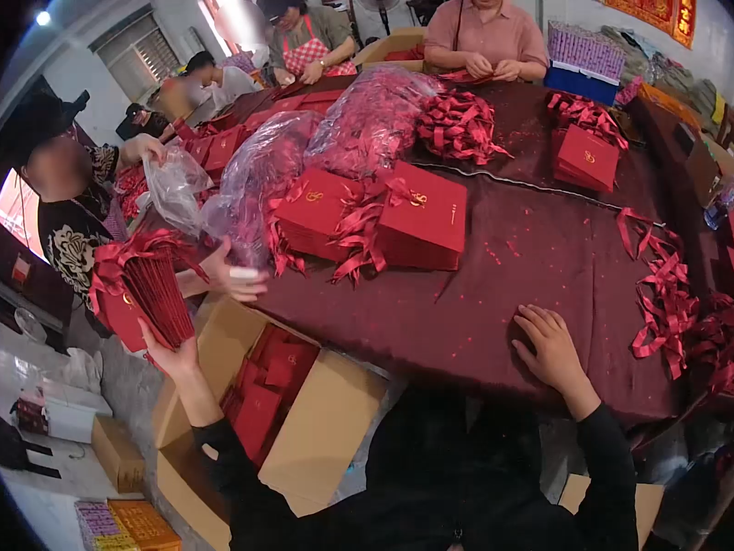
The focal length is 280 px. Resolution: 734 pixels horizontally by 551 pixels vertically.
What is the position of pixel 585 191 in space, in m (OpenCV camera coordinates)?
(0.460, -0.182, 0.444)

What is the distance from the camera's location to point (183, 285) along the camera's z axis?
550mm

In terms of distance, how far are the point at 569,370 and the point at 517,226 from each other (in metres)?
0.292

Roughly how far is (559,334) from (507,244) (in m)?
0.197

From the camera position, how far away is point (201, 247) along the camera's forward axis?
2.287 ft

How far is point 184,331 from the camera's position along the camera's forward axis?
361mm

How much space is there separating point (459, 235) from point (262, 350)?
72.7 cm

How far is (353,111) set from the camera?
0.562 m

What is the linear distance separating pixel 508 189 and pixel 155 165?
88.7 centimetres

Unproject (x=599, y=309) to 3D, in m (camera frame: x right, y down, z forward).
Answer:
(0.405, 0.060, 0.365)

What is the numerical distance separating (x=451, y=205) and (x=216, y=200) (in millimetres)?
489

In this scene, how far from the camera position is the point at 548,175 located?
507 millimetres

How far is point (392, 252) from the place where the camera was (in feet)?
1.564

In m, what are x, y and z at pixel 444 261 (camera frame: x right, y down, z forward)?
(0.130, -0.023, 0.460)

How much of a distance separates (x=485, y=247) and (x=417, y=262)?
0.133 metres

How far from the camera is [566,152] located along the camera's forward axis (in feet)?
1.470

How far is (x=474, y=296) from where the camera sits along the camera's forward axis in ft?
1.482

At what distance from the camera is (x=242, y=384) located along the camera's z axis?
80.3cm
